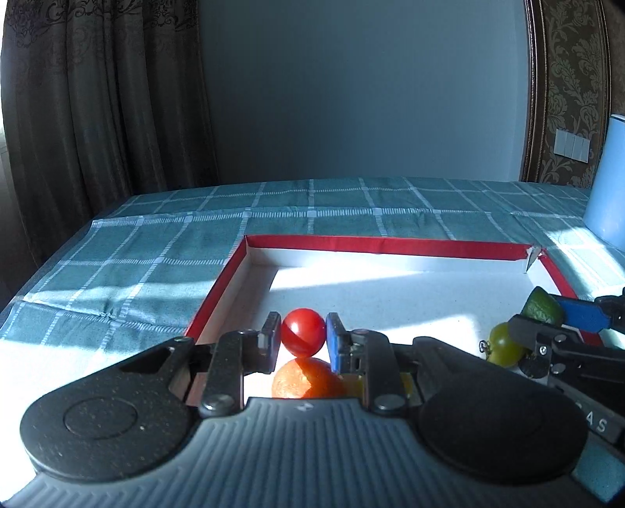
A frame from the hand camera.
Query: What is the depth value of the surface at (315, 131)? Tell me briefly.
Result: Looking through the camera, the surface at (315, 131) is about 102.7 cm away.
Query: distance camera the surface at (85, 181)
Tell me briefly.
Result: In camera coordinates, the surface at (85, 181) has a depth of 61.0 cm.
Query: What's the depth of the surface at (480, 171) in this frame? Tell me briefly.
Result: The depth of the surface at (480, 171) is 90.7 cm.
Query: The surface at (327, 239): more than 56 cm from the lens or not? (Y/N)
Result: N
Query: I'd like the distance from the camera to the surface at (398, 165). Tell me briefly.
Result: In this image, the depth of the surface at (398, 165) is roughly 100.5 cm.
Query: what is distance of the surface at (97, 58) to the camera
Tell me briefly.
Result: In camera coordinates, the surface at (97, 58) has a depth of 50.4 cm.
